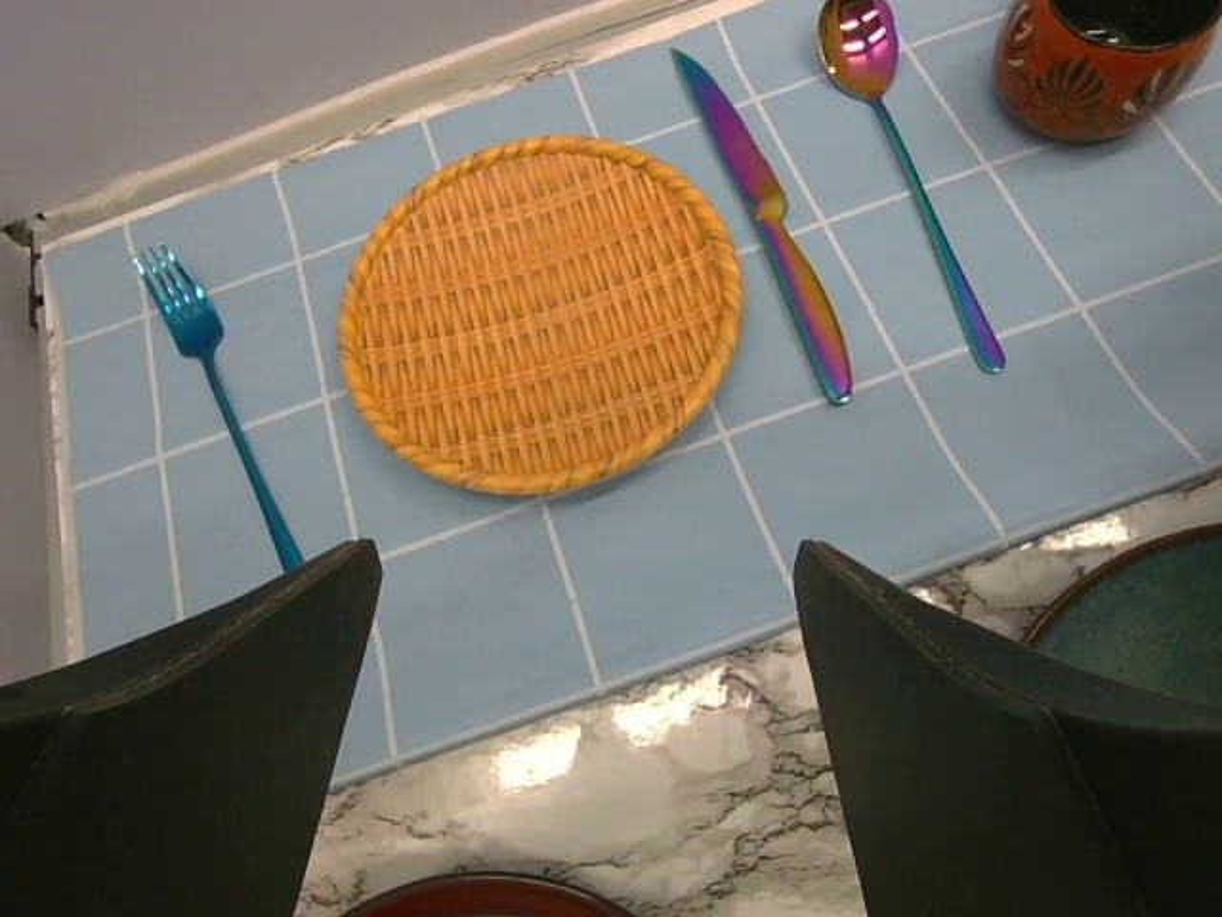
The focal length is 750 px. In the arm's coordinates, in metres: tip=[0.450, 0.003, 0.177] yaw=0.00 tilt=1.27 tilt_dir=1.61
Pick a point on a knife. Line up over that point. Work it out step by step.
Knife: at (808, 300)
Where the gripper would land: (648, 666)
Error right in the image ≈ 0.075 m
Error up in the image ≈ 0.155 m
Image right, in the arm's axes = (cos(yaw), sin(yaw)) = (cos(0.00), sin(0.00)) = (1.000, 0.000)
Image up, in the arm's axes = (-sin(yaw), cos(yaw)) = (0.000, 1.000)
Move = error right × image right + error up × image up = 0.075 × (1.000, 0.000) + 0.155 × (0.000, 1.000) = (0.075, 0.155) m
Goal = tip + move = (0.450, 0.003) + (0.075, 0.155) = (0.525, 0.158) m
Length of the move = √(0.075² + 0.155²) = 0.172 m
Lined up before the move (within 0.02 m)? 0.172 ≥ 0.02, so no
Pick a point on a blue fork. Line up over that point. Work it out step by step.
Blue fork: at (188, 314)
Where the gripper would land: (648, 666)
Error right in the image ≈ -0.218 m
Error up in the image ≈ 0.167 m
Image right, in the arm's axes = (cos(yaw), sin(yaw)) = (cos(0.00), sin(0.00)) = (1.000, 0.000)
Image up, in the arm's axes = (-sin(yaw), cos(yaw)) = (0.000, 1.000)
Move = error right × image right + error up × image up = -0.218 × (1.000, 0.000) + 0.167 × (0.000, 1.000) = (-0.218, 0.167) m
Goal = tip + move = (0.450, 0.003) + (-0.218, 0.167) = (0.232, 0.170) m
Length of the move = √((-0.218)² + 0.167²) = 0.275 m
Lined up before the move (within 0.02 m)? 0.275 ≥ 0.02, so no
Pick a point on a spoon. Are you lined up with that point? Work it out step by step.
Spoon: at (860, 39)
Where the gripper would land: (648, 666)
Error right in the image ≈ 0.112 m
Error up in the image ≈ 0.288 m
Image right, in the arm's axes = (cos(yaw), sin(yaw)) = (cos(0.00), sin(0.00)) = (1.000, 0.000)
Image up, in the arm's axes = (-sin(yaw), cos(yaw)) = (0.000, 1.000)
Move = error right × image right + error up × image up = 0.112 × (1.000, 0.000) + 0.288 × (0.000, 1.000) = (0.112, 0.288) m
Goal = tip + move = (0.450, 0.003) + (0.112, 0.288) = (0.562, 0.291) m
Length of the move = √(0.112² + 0.288²) = 0.309 m
Lined up (within 0.02 m)? 0.309 ≥ 0.02, so no
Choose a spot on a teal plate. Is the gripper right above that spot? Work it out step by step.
Teal plate: at (1138, 621)
Where the gripper would land: (648, 666)
Error right in the image ≈ 0.164 m
Error up in the image ≈ 0.006 m
Image right, in the arm's axes = (cos(yaw), sin(yaw)) = (cos(0.00), sin(0.00)) = (1.000, 0.000)
Image up, in the arm's axes = (-sin(yaw), cos(yaw)) = (0.000, 1.000)
Move = error right × image right + error up × image up = 0.164 × (1.000, 0.000) + 0.006 × (0.000, 1.000) = (0.164, 0.006) m
Goal = tip + move = (0.450, 0.003) + (0.164, 0.006) = (0.614, 0.009) m
Length of the move = √(0.164² + 0.006²) = 0.164 m
Lined up (within 0.02 m)? 0.164 ≥ 0.02, so no
